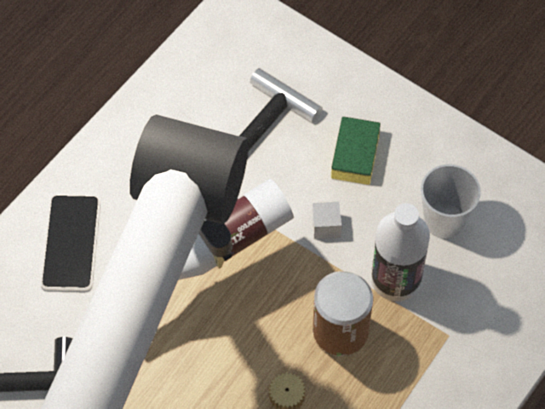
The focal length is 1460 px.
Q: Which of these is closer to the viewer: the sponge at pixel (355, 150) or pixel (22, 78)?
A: sponge at pixel (355, 150)
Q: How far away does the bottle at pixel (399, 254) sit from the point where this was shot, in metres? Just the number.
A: 1.82
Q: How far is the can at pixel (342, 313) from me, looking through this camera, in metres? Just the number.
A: 1.81
